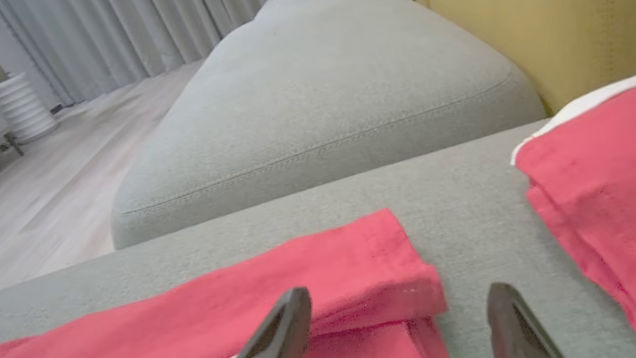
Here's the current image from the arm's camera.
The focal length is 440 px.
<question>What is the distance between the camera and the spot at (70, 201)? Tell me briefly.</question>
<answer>Around 179.7 cm.</answer>
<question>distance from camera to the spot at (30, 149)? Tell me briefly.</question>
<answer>Roughly 294.5 cm from the viewpoint.</answer>
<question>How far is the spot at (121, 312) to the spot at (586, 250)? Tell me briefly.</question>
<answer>Close to 20.1 cm.</answer>
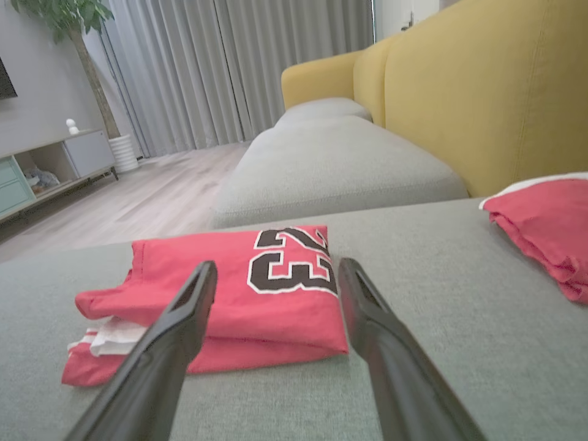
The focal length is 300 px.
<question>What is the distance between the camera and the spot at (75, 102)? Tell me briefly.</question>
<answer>Around 283.8 cm.</answer>
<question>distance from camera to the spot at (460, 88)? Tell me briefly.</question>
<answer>Roughly 68.3 cm from the viewpoint.</answer>
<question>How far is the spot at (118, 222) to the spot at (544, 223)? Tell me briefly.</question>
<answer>Close to 192.0 cm.</answer>
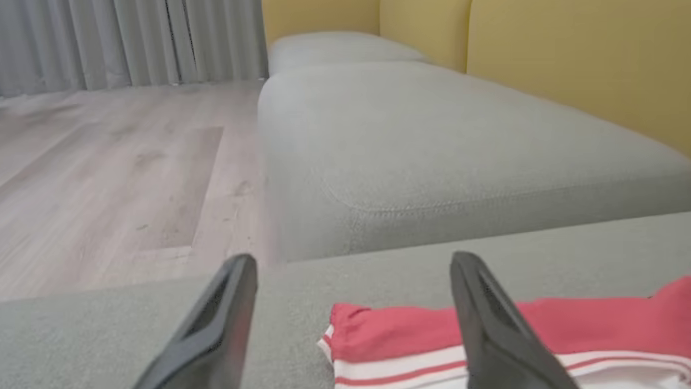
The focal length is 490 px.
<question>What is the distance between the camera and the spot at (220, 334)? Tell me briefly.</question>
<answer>Around 7.8 cm.</answer>
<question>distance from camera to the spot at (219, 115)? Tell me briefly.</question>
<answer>Roughly 249.8 cm from the viewpoint.</answer>
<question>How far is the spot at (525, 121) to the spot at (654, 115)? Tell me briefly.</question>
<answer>Close to 24.2 cm.</answer>
